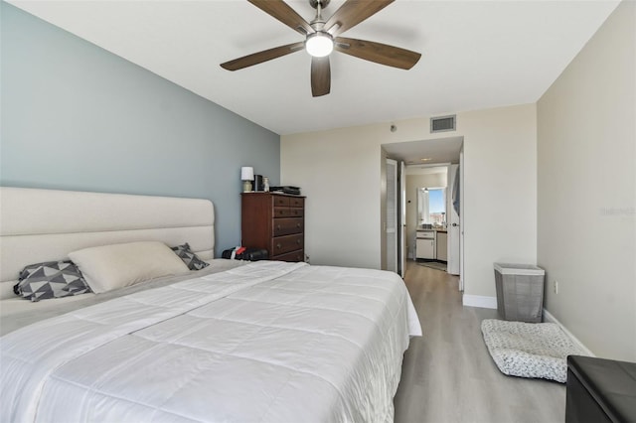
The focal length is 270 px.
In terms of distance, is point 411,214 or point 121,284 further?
point 411,214

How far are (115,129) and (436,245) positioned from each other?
21.7 ft

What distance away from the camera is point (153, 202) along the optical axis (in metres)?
2.45

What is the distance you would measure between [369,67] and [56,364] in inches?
108

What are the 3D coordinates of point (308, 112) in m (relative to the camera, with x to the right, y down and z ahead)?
(-0.13, -1.33, 3.65)

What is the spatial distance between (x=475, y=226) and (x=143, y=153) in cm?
388

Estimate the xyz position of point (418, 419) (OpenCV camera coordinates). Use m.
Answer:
(0.58, 1.19, 1.56)

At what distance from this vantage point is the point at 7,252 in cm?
161

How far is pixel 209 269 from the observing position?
2375mm

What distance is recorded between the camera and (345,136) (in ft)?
14.0

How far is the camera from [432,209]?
7348 mm

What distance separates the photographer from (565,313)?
2.49 m

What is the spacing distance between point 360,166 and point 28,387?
12.6ft

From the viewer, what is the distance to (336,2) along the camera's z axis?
1716 millimetres

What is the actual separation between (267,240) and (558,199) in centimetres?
315

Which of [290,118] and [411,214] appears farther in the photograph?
[411,214]

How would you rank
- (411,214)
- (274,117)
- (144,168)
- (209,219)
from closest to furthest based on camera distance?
(144,168), (209,219), (274,117), (411,214)

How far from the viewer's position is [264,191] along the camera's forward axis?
371 centimetres

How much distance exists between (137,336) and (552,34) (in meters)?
3.17

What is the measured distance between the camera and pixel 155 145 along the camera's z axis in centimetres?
261

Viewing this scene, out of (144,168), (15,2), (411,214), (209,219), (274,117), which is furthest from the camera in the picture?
(411,214)

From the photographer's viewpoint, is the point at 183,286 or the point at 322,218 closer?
the point at 183,286

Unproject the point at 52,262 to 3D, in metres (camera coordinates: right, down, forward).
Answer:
(-1.70, 0.33, 1.74)
